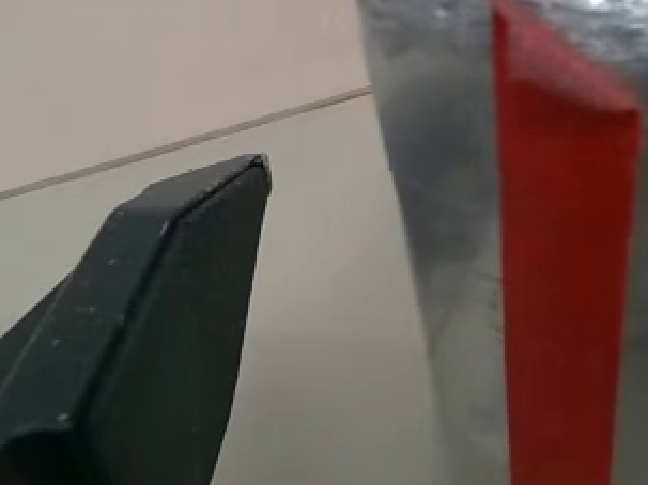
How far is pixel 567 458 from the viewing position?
72mm

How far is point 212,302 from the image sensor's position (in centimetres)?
8.3

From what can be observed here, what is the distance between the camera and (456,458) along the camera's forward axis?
0.287 ft

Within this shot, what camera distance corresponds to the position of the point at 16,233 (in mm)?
187

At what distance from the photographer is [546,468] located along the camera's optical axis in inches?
2.87

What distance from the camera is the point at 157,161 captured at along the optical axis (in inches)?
7.90

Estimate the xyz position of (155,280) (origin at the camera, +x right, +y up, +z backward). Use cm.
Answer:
(-1.3, -0.3, -7.1)

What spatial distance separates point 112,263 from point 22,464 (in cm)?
1.6

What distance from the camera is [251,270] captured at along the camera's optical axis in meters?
0.10

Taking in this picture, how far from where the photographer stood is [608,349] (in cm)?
6.6

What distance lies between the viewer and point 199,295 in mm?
80

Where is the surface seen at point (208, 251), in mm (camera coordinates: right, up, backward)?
(-10, -1, -82)

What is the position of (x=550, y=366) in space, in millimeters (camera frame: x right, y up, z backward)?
(18, -10, -66)
